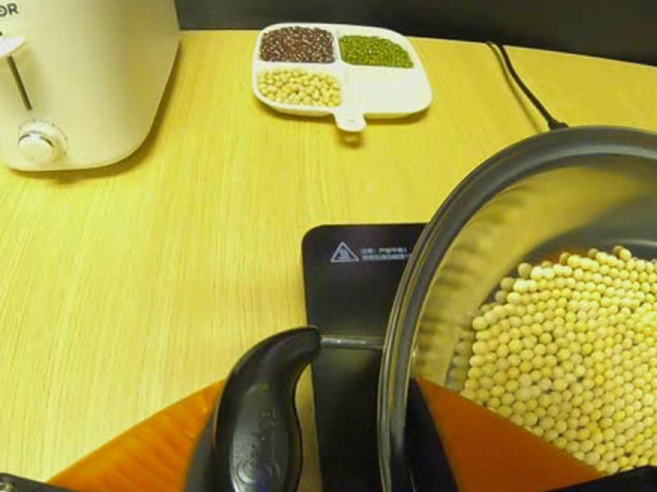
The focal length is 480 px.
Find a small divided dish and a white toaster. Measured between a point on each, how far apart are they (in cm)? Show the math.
Small divided dish: at (382, 88), depth ~ 40.5 cm
White toaster: at (56, 17), depth ~ 22.6 cm
Gap in the image plane ~ 20.4 cm
Depth gap = 40.5 - 22.6 = 17.9 cm
Distance = sqrt(gap in the image plane**2 + depth gap**2) = sqrt(20.4**2 + 17.9**2) = 27.1 cm
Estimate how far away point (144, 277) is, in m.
0.26
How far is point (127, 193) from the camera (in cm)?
30.5
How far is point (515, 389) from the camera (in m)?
0.17
